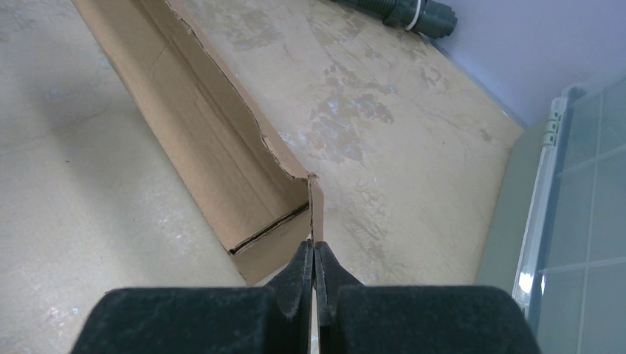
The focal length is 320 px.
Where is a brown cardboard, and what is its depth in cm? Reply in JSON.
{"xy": [253, 188], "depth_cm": 17.7}
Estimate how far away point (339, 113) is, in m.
0.45
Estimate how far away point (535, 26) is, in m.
0.45
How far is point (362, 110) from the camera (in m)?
0.46
